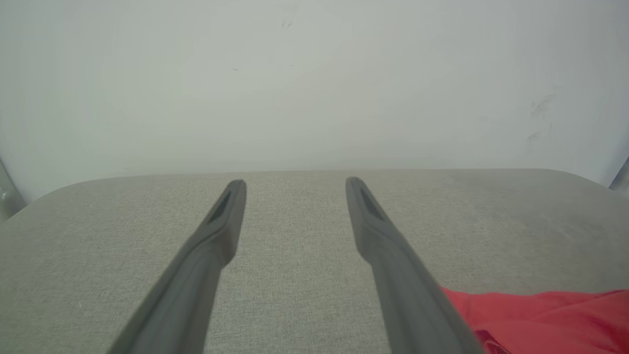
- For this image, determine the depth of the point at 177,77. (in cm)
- 50.9 centimeters.
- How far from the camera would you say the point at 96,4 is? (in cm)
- 42.4 centimeters.
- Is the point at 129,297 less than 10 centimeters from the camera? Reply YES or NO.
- NO.
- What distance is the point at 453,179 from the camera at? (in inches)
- 18.7 inches.
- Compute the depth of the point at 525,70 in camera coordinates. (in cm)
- 64.1 centimeters.
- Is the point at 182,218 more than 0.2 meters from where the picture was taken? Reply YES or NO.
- YES.
